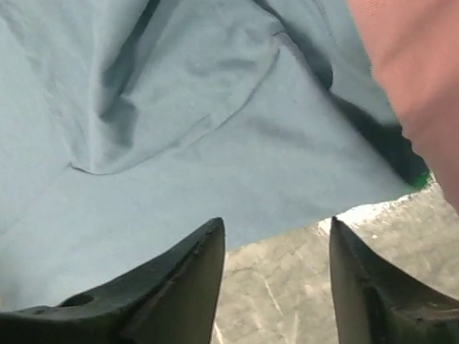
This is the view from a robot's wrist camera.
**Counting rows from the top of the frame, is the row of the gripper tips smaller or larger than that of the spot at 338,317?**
Smaller

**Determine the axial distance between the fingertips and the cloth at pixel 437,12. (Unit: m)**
0.031 meters

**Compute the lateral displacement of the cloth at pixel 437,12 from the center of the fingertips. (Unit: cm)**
Right: 4.8 centimeters

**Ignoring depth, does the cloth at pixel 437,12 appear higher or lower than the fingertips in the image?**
Higher

